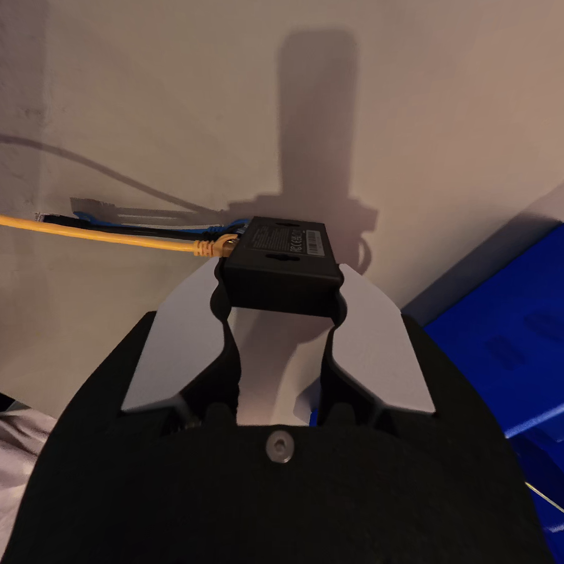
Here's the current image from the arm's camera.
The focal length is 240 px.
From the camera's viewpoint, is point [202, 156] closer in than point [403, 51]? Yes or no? no
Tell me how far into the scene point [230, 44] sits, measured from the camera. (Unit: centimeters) 14.6 cm
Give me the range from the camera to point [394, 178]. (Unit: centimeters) 16.4 cm
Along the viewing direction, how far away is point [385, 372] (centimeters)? 6.8 cm
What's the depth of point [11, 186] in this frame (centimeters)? 20.1 cm
